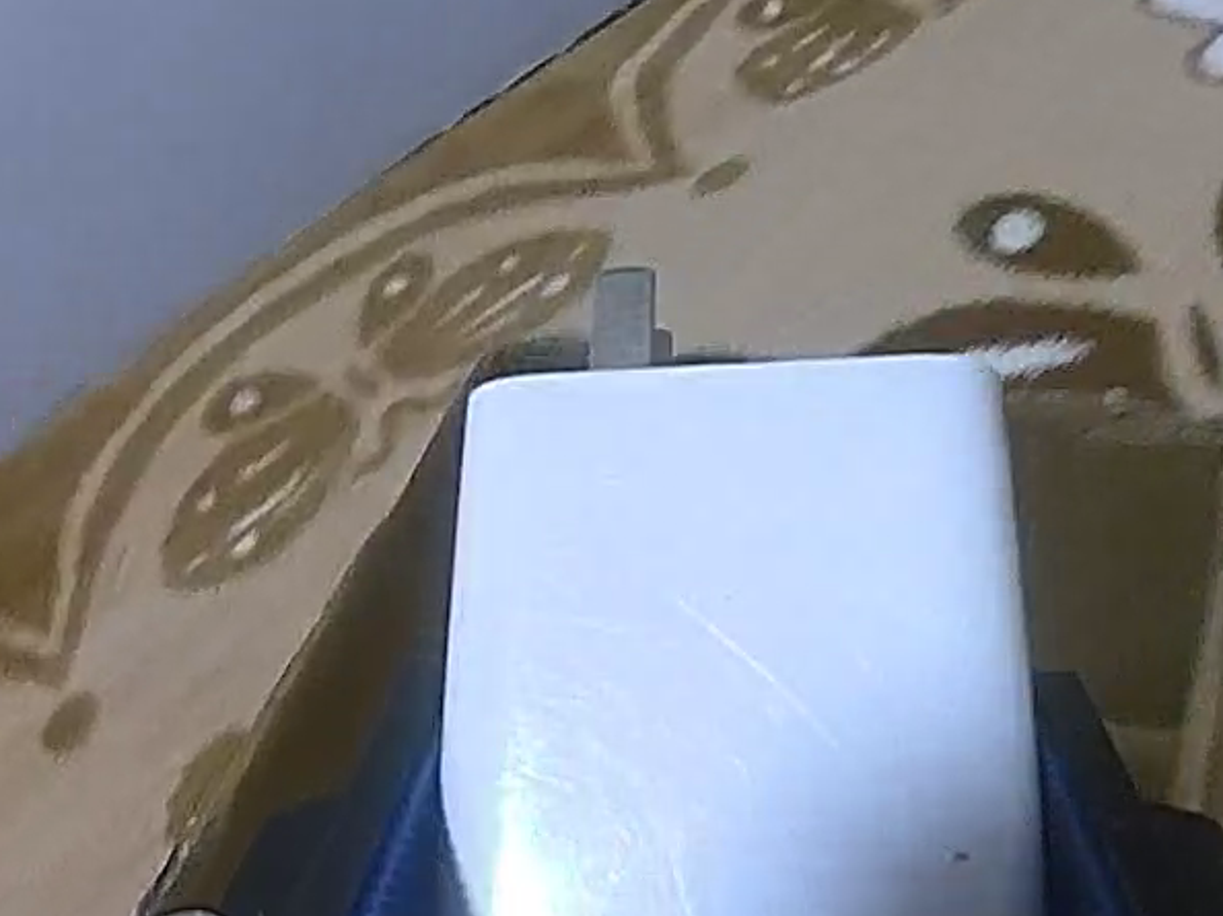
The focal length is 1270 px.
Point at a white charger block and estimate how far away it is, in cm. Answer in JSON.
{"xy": [738, 645], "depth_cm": 10.3}
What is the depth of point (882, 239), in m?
0.40
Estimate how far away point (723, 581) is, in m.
0.10
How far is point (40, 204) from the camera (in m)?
1.08
